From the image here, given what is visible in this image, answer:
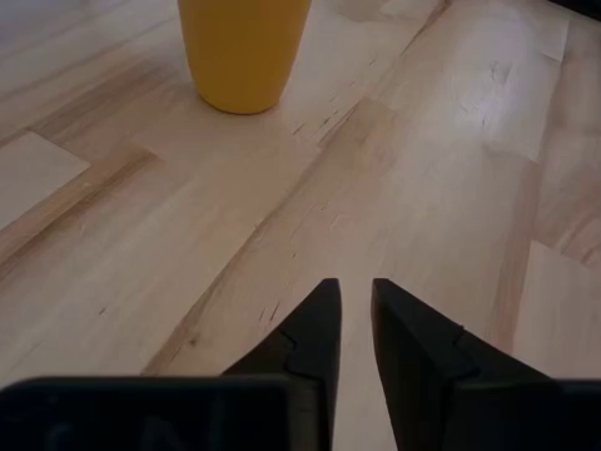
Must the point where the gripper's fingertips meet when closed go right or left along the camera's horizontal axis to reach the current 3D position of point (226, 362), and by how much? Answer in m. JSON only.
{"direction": "left", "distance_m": 0.047}

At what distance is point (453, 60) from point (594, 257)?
21.2 cm

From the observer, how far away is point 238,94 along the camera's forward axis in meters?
0.251

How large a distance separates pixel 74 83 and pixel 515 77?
358mm

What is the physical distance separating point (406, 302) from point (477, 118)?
0.893 ft

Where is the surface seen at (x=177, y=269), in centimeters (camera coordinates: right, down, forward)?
(-5.7, 2.1, 19.1)

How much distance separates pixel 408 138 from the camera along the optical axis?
28.1cm

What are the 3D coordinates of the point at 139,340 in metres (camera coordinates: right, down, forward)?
(-0.066, 0.047, 0.169)

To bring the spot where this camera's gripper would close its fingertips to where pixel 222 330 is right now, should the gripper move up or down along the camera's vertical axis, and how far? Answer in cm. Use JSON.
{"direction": "down", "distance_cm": 2.5}

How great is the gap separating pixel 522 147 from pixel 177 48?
26.7 centimetres

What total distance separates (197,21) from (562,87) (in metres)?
0.338

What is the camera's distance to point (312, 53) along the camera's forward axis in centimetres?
32.7

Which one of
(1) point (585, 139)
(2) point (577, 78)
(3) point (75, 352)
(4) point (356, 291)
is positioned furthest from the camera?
(2) point (577, 78)

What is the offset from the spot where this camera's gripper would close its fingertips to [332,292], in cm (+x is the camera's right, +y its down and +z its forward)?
(-0.9, -0.5, -1.7)

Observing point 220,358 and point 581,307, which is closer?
point 220,358

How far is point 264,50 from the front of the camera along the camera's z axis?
0.745ft

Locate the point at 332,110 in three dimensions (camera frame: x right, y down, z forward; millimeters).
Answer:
(23, -81, 285)

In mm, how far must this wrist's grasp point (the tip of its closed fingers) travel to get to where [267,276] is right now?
94

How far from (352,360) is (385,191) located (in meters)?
0.109

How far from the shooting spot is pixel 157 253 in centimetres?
19.5

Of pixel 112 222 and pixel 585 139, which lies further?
pixel 585 139

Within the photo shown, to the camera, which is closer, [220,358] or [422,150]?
[220,358]

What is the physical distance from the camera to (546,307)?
8.35 inches

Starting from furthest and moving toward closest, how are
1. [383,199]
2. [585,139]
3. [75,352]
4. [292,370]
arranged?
[585,139], [383,199], [75,352], [292,370]

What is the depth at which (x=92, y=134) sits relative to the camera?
0.768 ft

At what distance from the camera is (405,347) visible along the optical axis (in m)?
0.073

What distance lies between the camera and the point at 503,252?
0.757ft
